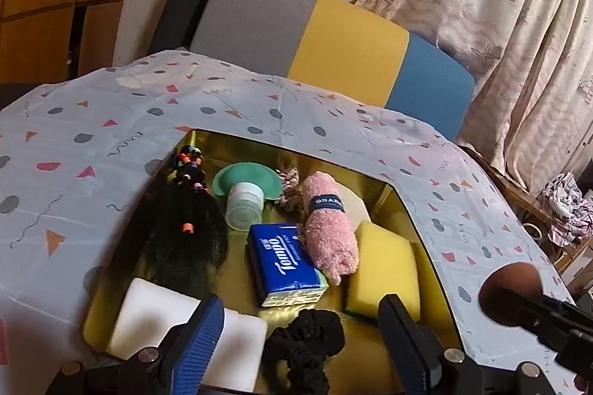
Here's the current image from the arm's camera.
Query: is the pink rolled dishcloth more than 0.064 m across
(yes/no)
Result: no
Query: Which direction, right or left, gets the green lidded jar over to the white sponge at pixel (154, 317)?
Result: left
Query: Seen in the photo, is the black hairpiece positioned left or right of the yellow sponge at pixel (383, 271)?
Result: left
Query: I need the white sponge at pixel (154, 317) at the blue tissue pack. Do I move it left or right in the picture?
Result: right
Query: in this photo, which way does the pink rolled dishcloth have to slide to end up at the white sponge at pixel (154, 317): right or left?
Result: left
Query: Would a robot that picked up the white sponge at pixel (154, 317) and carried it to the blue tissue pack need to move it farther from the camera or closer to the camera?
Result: farther
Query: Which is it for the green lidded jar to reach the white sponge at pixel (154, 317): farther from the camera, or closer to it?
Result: closer
